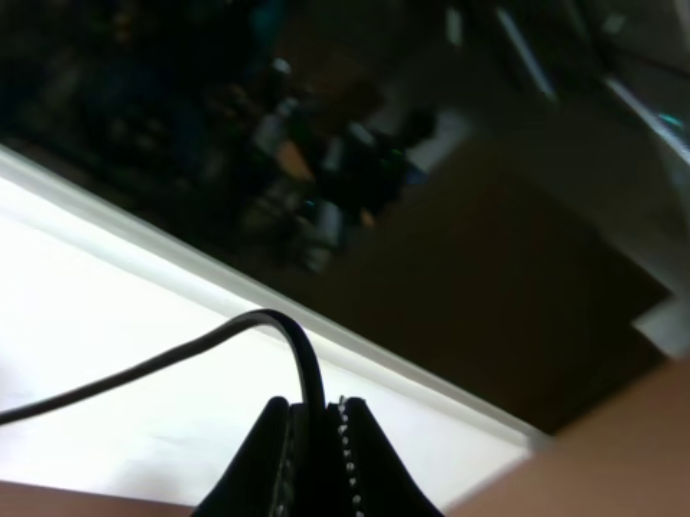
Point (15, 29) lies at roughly 122.1 centimetres from the camera.
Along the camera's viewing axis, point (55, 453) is 53.0 centimetres out.
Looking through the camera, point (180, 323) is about 47.1 centimetres away.
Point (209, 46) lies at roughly 161.8 centimetres from the camera.
